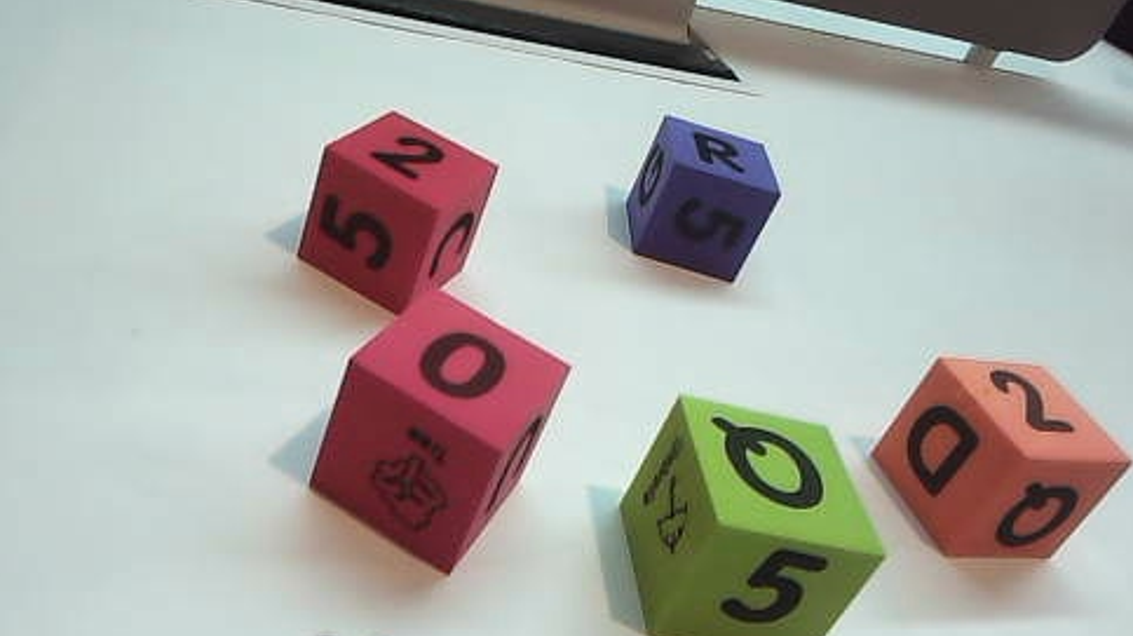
Input: If some code reports x(the red cube seen at [402, 193]) > x(the lime-green foam cube seen at [751, 536]) for this photo, which way across the image, left or right, does its x-axis run?
Output: left
Input: After spinning the image half a turn, is the orange block seen at [998, 458] on the left-hand side?
Output: yes
Input: If the lime-green foam cube seen at [751, 536] were stacked directly on top of the orange block seen at [998, 458], which way would the lime-green foam cube seen at [751, 536] have to shift sideways in the image: right or left?
Output: right
